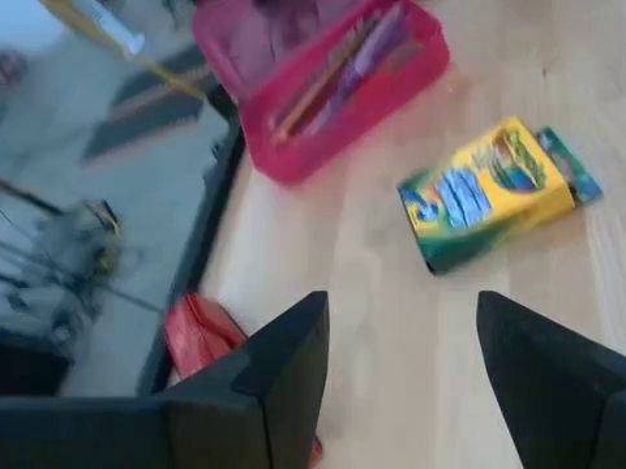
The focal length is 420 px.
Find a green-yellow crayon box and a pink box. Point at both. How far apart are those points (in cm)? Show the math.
Green-yellow crayon box: at (497, 194), depth ≈ 26.1 cm
Pink box: at (326, 78), depth ≈ 44.9 cm
Offset across the image ≈ 18.9 cm
Depth offset = 44.9 - 26.1 = 18.8 cm
Straight-line distance = √(offset across the image² + depth offset²) = √(18.9² + 18.8²) = 26.7 cm
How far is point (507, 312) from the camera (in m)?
0.09
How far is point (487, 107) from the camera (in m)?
0.33
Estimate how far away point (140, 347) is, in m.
1.85
